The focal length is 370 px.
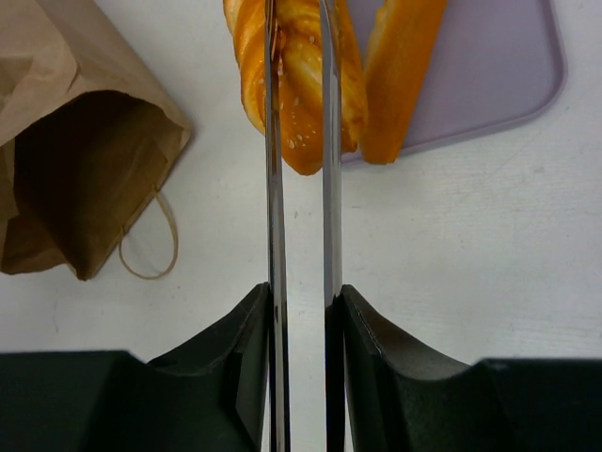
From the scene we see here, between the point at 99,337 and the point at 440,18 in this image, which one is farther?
the point at 99,337

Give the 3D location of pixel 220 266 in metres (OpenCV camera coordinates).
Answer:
(-0.097, 0.038, 0.409)

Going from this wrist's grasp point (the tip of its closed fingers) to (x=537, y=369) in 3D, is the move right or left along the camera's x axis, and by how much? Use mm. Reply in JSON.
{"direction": "right", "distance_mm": 22}

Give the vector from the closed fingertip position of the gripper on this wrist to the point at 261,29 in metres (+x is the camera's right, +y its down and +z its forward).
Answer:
(-0.026, -0.136, 0.065)

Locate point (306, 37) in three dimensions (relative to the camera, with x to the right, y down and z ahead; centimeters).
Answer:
(-0.1, -9.8, 18.5)

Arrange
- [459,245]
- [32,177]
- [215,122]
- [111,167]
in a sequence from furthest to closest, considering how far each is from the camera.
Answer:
[32,177], [111,167], [215,122], [459,245]

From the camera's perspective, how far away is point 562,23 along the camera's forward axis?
285 mm

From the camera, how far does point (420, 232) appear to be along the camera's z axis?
32.7cm

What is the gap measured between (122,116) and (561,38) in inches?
18.10

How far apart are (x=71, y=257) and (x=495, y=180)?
498mm

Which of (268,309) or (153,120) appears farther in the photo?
(153,120)

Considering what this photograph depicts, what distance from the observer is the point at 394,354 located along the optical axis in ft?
0.26

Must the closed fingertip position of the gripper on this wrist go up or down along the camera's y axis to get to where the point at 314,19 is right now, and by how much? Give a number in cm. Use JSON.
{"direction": "up", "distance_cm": 12.5}

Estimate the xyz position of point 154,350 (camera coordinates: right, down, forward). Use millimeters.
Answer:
(-187, 144, 446)

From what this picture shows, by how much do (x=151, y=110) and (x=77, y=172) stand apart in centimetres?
14.4

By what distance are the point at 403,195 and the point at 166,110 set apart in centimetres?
24.7

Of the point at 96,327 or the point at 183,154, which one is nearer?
the point at 183,154

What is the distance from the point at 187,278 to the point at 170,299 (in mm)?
37

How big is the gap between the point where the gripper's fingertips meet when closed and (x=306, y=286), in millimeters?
223

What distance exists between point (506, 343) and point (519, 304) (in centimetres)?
3.4

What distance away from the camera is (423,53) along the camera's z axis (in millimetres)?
276

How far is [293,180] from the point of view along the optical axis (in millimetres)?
374

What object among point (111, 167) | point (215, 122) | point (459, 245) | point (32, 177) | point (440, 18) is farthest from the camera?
point (32, 177)

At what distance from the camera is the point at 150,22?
44.6cm

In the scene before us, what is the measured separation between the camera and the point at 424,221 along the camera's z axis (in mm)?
326

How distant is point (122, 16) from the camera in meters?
0.46

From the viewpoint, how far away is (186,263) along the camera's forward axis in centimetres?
42.7
